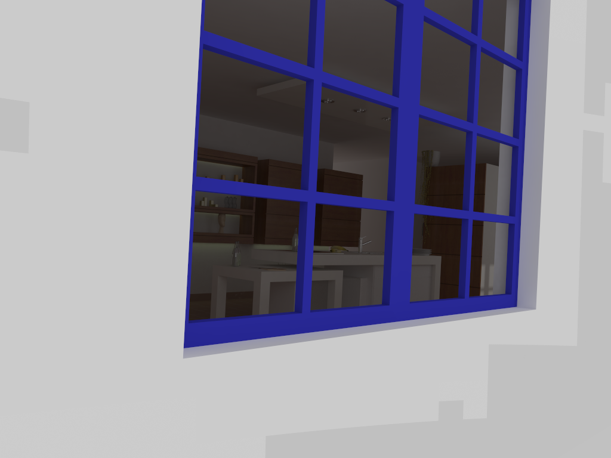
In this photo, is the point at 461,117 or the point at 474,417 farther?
the point at 461,117

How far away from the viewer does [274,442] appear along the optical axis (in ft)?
4.23

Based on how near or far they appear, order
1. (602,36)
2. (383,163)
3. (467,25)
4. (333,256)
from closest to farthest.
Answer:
(602,36), (467,25), (333,256), (383,163)

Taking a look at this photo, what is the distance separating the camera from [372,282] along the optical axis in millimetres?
5460

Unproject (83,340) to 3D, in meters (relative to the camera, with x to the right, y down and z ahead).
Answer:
(-0.41, 0.21, 0.97)

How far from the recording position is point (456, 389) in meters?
1.85

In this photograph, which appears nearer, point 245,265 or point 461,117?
point 245,265

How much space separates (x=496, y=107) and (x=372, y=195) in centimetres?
457

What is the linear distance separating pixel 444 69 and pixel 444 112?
1627 mm

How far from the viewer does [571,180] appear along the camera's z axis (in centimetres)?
249

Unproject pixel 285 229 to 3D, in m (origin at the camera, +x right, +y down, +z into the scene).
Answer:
(-0.29, 0.01, 7.65)

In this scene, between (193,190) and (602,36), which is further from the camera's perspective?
(602,36)

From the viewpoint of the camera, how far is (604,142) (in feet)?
9.10

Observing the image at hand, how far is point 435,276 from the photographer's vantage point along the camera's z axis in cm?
613

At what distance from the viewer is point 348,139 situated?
330 inches

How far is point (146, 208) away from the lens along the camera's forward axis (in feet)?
3.43

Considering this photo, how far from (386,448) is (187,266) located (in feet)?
2.95

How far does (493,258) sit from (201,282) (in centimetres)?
390

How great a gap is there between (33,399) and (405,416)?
1111 mm

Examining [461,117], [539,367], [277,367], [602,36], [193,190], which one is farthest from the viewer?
[461,117]

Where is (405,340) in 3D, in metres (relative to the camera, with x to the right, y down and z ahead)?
(0.31, 0.34, 1.64)

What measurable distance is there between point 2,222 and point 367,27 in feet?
11.2

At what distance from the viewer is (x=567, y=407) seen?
2.53 metres
